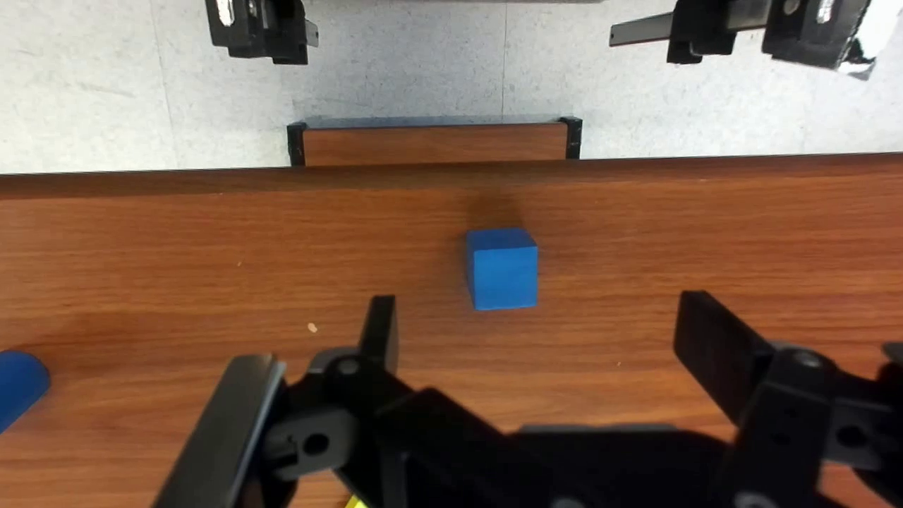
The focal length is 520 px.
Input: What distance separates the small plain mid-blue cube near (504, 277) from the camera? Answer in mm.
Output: Maybe 225 millimeters.
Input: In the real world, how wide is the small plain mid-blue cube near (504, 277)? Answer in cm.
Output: Somewhere near 3.1 centimeters.
